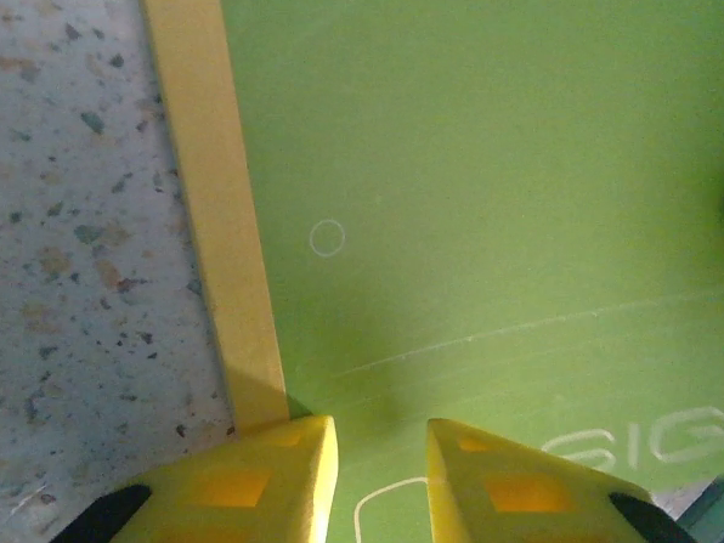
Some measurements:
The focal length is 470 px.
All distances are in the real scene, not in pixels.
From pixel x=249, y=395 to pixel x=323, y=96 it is 5.3 cm.
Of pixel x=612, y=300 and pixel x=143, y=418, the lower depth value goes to pixel x=143, y=418.
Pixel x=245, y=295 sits 8.1 cm from the camera.
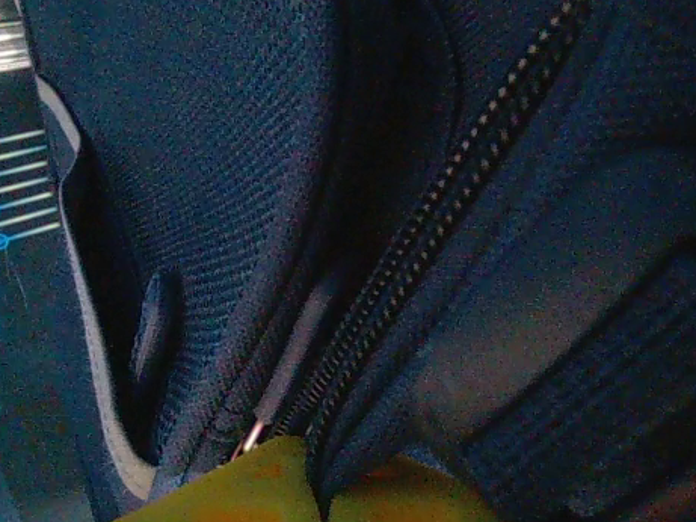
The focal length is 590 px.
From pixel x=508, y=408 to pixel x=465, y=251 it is 1.8 cm.
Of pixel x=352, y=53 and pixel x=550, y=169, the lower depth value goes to pixel x=550, y=169.
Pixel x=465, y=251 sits 6.8 cm from the camera.
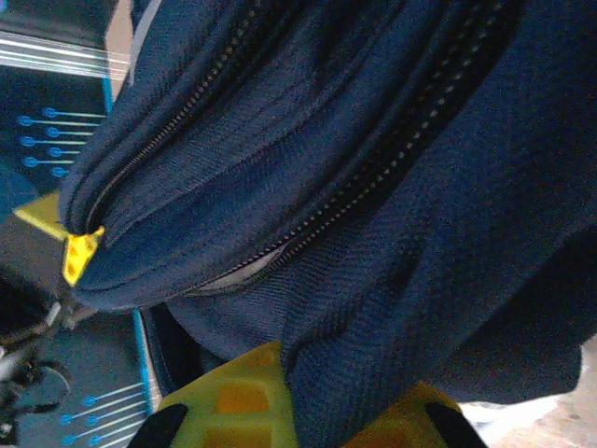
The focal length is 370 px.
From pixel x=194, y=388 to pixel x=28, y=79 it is 79.4 cm.
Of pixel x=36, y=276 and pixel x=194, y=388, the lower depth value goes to pixel x=194, y=388.
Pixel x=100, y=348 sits 68.4 cm from the camera.
